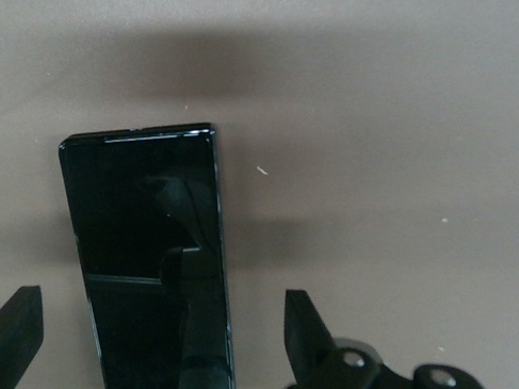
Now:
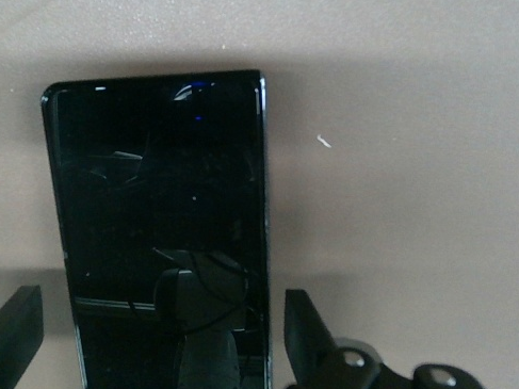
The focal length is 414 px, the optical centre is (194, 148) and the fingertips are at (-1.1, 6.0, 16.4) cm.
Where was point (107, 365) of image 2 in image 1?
[113, 331]
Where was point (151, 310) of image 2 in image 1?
[158, 284]
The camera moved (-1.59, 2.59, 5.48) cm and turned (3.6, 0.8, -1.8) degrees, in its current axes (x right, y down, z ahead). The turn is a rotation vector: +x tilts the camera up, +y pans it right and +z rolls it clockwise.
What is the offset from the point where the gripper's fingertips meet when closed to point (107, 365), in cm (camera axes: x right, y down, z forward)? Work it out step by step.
In image 1: (113, 331)
Lens distortion: small
With the camera's turn undone = (113, 331) rotated by (-3.6, -0.8, 1.8) degrees = (98, 361)
Disparity in x = 98 - 107 = -9 px, too small to triangulate
Estimated depth ≈ 15.1 cm
Right of the camera = (x - centre x) × depth / focal length = (107 - 194) × 15.1 / 414 = -3.2 cm
Down from the camera = (y - centre y) × depth / focal length = (365 - 148) × 15.1 / 414 = 7.9 cm
From the fingertips = (right, down, depth) - fingertips = (-3.2, 7.9, 15.1) - (-1.1, 6.0, 16.4) = (-2.1, 1.9, -1.3) cm
Would the fingertips close on that exact spot? no
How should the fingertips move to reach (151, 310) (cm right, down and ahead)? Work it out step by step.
In image 1: (158, 284)
Lens distortion: too large to triangulate
Estimated depth ≈ 14.4 cm
Right of the camera = (x - centre x) × depth / focal length = (151 - 194) × 14.4 / 414 = -1.5 cm
Down from the camera = (y - centre y) × depth / focal length = (310 - 148) × 14.4 / 414 = 5.6 cm
From the fingertips = (right, down, depth) - fingertips = (-1.5, 5.6, 14.4) - (-1.1, 6.0, 16.4) = (-0.4, -0.4, -2.0) cm
Would the fingertips close on that exact spot? yes
